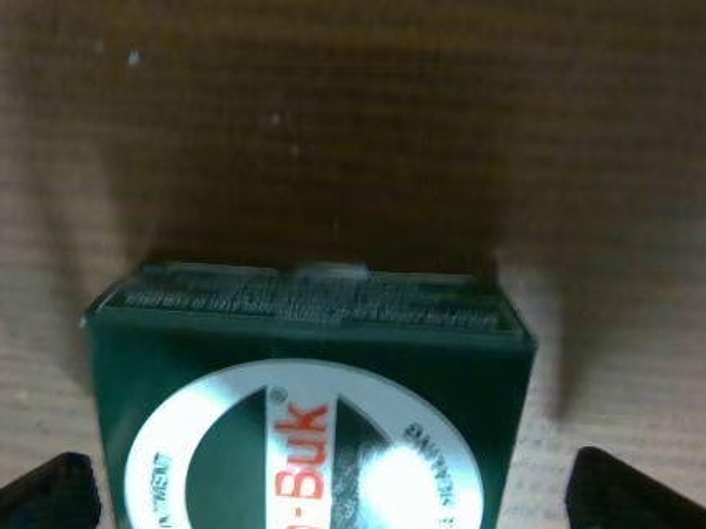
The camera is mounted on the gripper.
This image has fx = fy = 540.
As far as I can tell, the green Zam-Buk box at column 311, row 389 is 7.4 cm from the camera.
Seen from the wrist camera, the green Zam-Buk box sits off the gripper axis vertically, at 2.7 cm up.
